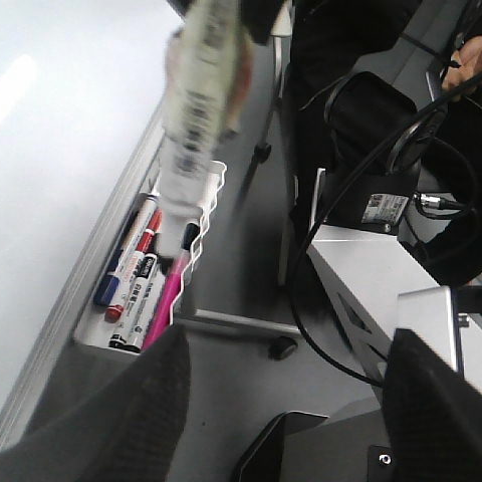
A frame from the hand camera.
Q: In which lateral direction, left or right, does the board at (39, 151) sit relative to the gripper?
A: left
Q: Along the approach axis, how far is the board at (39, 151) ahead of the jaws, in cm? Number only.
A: 25.3
